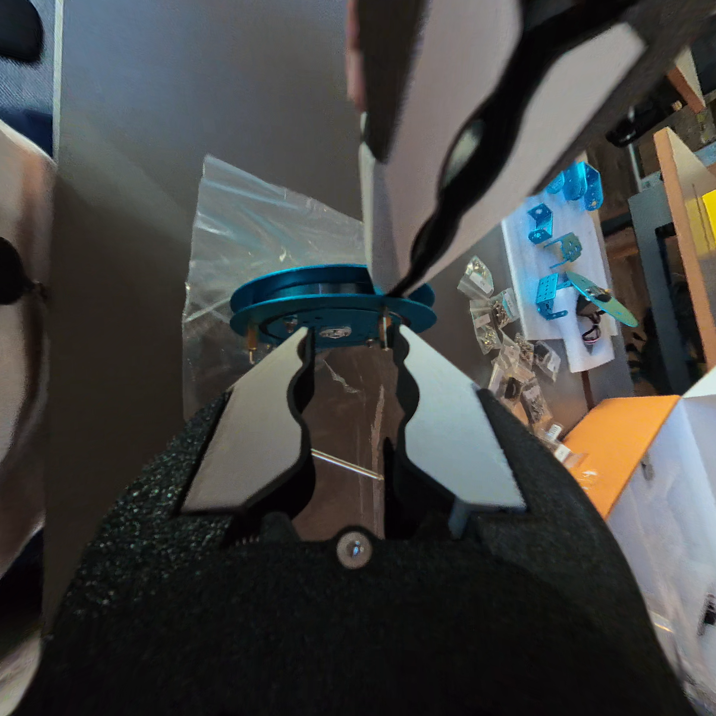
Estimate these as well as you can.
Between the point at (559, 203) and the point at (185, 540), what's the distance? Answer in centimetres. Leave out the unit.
63.1

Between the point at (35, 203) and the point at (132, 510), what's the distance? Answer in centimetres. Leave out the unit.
21.8

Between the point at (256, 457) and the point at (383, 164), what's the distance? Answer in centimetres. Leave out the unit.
8.5

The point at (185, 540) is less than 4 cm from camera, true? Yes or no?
no

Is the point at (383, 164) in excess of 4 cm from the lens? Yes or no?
yes

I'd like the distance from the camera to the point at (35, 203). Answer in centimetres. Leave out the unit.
17.5

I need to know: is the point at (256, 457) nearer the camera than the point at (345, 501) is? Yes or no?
yes

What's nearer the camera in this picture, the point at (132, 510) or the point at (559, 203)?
point at (132, 510)

